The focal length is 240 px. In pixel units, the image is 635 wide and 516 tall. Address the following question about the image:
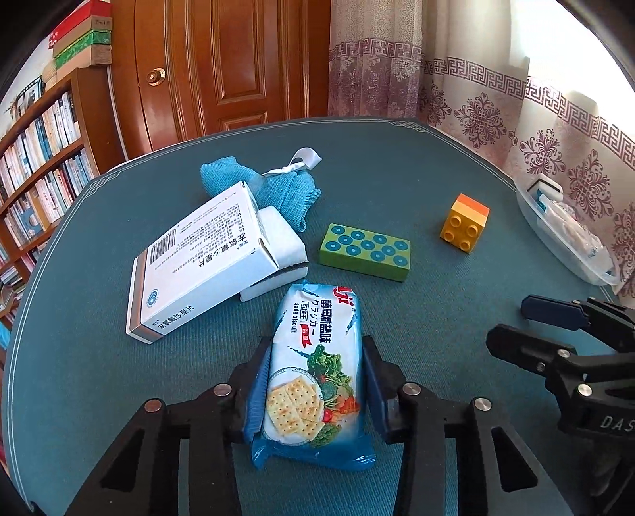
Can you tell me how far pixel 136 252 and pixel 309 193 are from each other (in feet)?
0.54

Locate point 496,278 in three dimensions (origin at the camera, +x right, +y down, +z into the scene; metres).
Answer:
(0.146, -0.001, 0.164)

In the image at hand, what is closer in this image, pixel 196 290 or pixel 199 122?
pixel 196 290

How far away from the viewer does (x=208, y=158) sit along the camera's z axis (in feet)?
0.97

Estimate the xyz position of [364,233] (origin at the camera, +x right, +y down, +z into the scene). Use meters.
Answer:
(0.032, -0.032, 0.169)

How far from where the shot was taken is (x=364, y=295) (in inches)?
6.02

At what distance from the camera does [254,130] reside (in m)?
0.37

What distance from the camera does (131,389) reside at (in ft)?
0.34

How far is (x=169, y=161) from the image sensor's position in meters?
0.30

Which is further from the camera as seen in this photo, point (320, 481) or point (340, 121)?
point (340, 121)

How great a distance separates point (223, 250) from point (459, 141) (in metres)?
0.56

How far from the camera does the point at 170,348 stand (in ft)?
0.41

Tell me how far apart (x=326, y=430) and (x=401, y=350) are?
66mm

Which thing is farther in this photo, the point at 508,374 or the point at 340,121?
the point at 340,121

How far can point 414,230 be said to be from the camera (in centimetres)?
19.7

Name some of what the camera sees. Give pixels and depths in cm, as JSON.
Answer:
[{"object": "white sponge block", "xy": [284, 246], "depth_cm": 13.8}, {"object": "barcode", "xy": [163, 245], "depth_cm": 13.3}, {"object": "white ribbon", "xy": [305, 158], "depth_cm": 18.4}, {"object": "teal woven tablecloth", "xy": [417, 179], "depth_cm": 26.1}, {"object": "yellow-and-orange studded toy brick", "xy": [464, 222], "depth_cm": 16.6}]

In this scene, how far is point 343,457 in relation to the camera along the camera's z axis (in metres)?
0.08

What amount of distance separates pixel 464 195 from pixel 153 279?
24.8 cm
